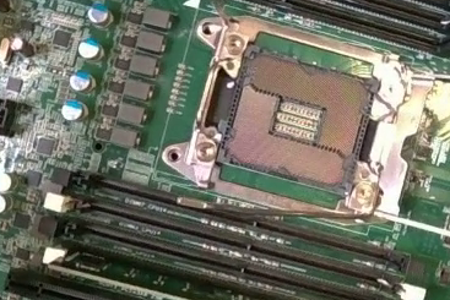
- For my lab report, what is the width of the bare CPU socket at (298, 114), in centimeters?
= 5.8
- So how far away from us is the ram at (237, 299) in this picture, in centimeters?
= 19.4
